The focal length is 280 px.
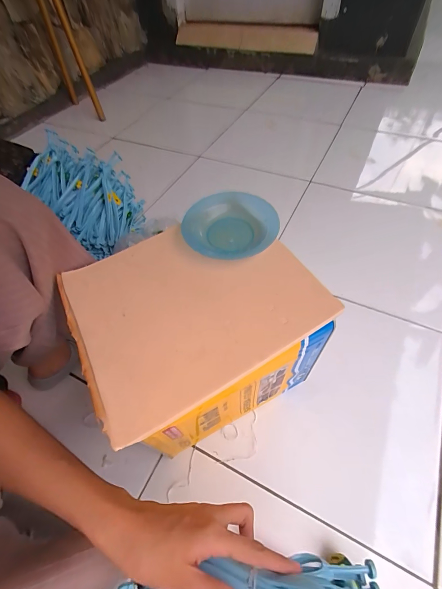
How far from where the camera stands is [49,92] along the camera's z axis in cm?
111.8

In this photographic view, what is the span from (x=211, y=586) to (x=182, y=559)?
3.0cm

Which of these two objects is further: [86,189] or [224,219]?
[86,189]

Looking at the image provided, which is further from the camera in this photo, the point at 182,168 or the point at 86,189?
the point at 182,168

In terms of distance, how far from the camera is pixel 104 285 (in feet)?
1.172

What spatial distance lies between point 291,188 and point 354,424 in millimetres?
688

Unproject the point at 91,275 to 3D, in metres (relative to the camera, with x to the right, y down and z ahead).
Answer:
(-0.170, -0.024, 0.367)

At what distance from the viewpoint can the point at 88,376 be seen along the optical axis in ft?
0.943

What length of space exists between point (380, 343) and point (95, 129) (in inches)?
48.07

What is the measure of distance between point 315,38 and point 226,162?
810 mm

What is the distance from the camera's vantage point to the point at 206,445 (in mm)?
467

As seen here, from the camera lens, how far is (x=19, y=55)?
1.001 meters

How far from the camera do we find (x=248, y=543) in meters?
0.232

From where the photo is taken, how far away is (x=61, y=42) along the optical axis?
41.18 inches

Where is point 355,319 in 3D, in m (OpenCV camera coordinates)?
(0.273, 0.050, 0.569)

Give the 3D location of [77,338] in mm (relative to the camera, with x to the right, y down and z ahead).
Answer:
(-161, 50, 316)

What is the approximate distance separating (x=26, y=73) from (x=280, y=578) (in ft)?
5.032

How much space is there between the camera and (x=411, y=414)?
504mm

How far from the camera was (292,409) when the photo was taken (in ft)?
1.635

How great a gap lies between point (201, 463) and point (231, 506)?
211mm

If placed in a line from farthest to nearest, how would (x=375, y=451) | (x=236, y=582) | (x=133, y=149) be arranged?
(x=133, y=149)
(x=375, y=451)
(x=236, y=582)

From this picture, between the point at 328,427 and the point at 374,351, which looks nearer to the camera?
the point at 328,427

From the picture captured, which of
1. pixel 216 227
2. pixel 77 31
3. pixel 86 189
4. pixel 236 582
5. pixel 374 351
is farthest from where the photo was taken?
pixel 77 31
